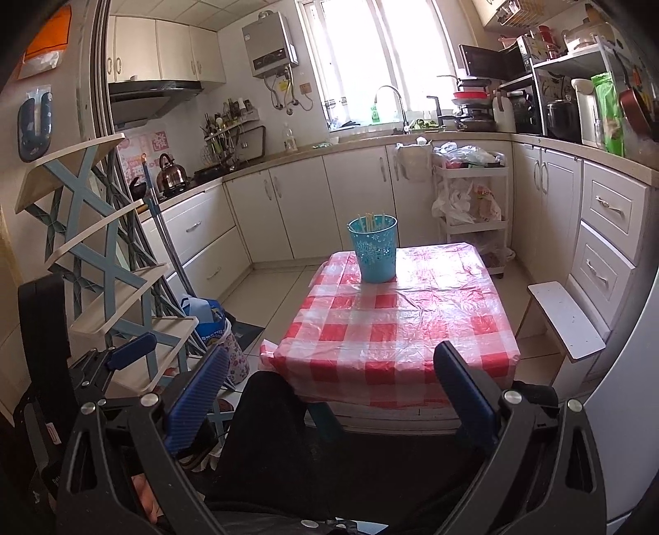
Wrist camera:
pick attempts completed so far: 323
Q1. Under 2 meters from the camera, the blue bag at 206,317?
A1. yep

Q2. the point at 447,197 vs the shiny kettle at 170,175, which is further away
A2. the shiny kettle at 170,175

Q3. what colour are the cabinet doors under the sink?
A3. white or off-white

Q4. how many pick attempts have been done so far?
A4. 323 pick attempts have been completed so far.

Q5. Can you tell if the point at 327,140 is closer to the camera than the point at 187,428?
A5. nope

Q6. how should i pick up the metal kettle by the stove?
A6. lift it by its top handle and keep it level, in case there's hot water inside.

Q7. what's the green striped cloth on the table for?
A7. it's actually red and white checked, and it covers the table

